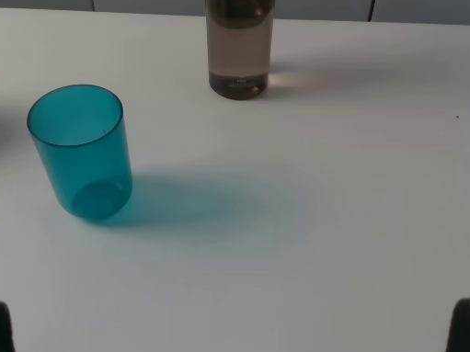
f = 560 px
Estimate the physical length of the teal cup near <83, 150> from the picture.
Approx. 11 centimeters.
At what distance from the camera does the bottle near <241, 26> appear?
Approx. 51 centimeters.
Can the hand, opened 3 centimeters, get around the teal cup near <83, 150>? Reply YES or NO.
NO.
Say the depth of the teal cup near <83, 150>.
Approx. 39 centimeters.
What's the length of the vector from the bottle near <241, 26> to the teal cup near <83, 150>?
Approx. 20 centimeters.
